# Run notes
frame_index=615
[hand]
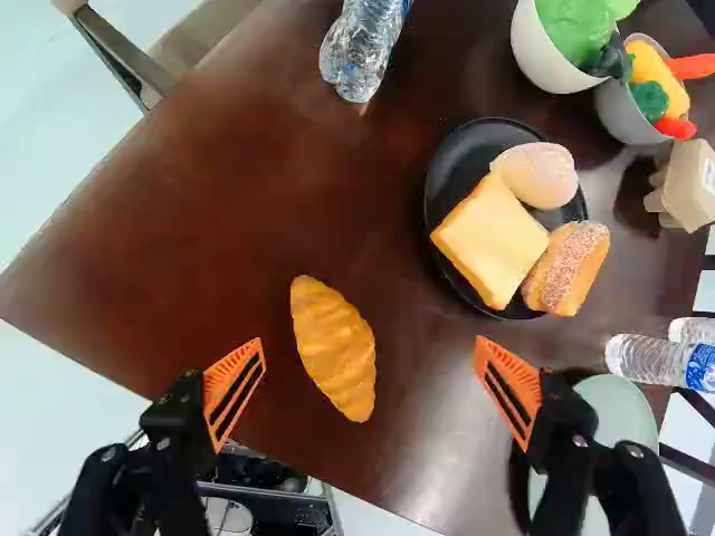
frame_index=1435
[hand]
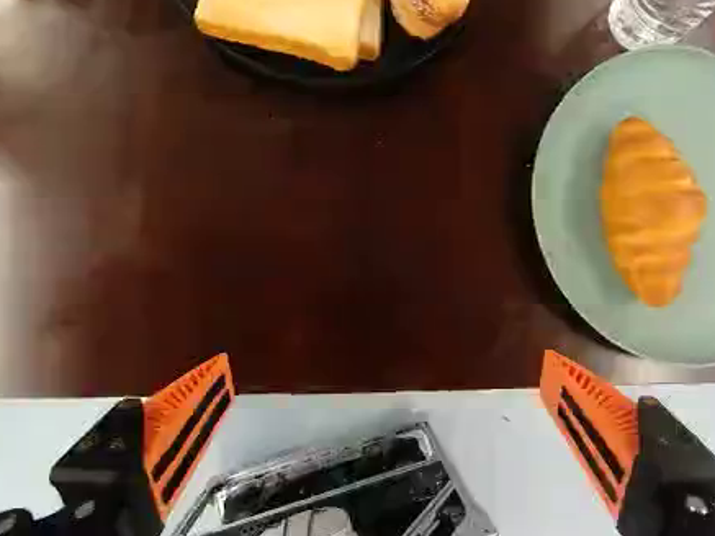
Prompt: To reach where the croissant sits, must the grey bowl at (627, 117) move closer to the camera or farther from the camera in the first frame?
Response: Closer.

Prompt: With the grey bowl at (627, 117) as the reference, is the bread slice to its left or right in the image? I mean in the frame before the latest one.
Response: Left.

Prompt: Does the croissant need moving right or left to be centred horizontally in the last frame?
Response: Left.

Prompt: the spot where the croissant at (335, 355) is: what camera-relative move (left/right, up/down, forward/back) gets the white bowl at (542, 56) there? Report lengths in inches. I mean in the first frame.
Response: Left 9.7 inches / down 13.6 inches / back 4.1 inches.

